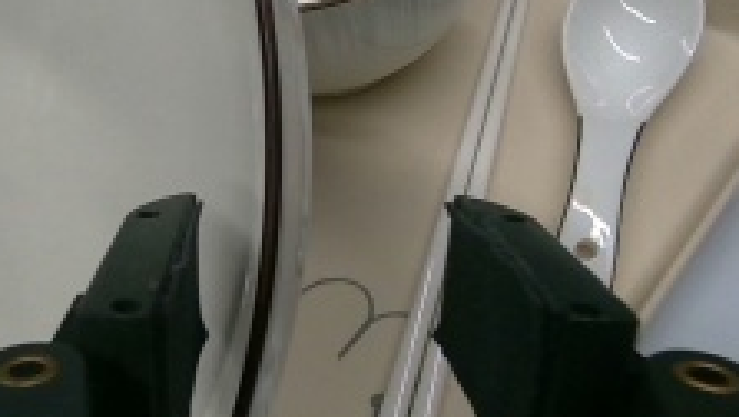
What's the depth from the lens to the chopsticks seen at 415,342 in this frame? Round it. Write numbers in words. Twenty-one centimetres.
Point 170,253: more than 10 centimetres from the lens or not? Nope.
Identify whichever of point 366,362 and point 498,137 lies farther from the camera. Point 498,137.
